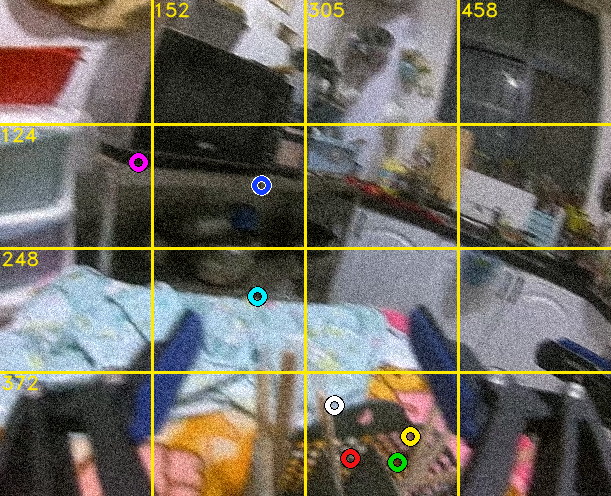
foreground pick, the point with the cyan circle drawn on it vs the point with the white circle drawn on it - The point with the white circle drawn on it
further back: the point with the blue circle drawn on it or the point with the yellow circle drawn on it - The point with the blue circle drawn on it
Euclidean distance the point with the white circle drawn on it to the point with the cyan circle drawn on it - 77.3 cm
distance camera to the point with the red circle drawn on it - 23.8 cm
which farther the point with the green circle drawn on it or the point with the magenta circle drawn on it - The point with the magenta circle drawn on it
